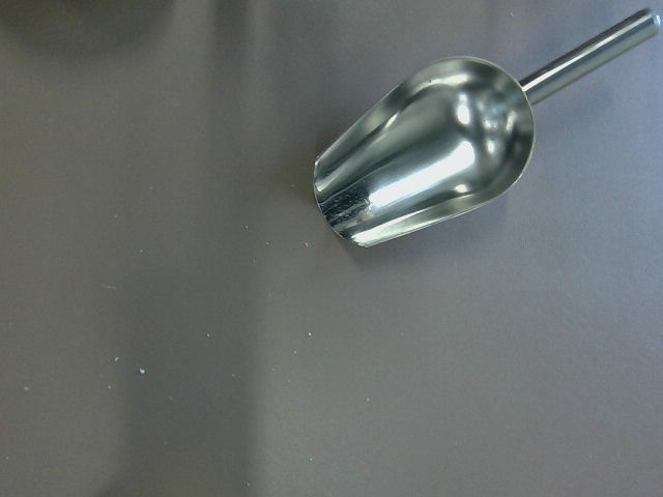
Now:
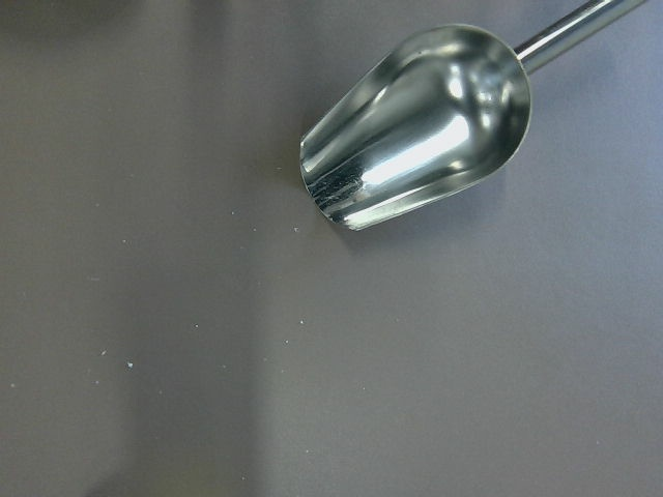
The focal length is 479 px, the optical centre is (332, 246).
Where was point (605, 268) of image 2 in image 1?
[600, 290]
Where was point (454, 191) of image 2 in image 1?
[459, 212]
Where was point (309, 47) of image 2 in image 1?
[324, 71]
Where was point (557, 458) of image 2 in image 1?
[552, 472]
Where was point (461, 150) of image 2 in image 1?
[467, 174]
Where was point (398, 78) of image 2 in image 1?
[408, 105]
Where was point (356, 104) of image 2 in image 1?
[368, 128]
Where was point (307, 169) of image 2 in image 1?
[319, 188]
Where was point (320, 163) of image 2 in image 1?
[332, 182]
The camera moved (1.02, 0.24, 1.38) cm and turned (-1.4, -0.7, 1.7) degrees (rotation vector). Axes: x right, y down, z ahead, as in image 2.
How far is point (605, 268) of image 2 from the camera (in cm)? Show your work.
In image 1: (600, 290)
Lens distortion: small
With the camera's turn undone = (600, 290) rotated by (1.4, 0.7, -1.7) degrees = (608, 270)
Parallax in x = 608 - 605 = 3 px, too small to triangulate
Depth: about 32.8 cm
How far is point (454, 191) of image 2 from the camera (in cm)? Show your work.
In image 1: (459, 212)
Lens distortion: small
With the camera's turn undone = (459, 212) rotated by (1.4, 0.7, -1.7) degrees = (464, 196)
Parallax in x = 464 - 454 = 10 px
Pixels from centre = 464 - 332 = 132 px
Depth = (focal length * move right - pixels from centre * move ahead) / parallax = (479 * 1.02 - 132 * 1.38) / 10 = (488.58 - 182.16) / 10 = 306.42 / 10 = 30.6 cm
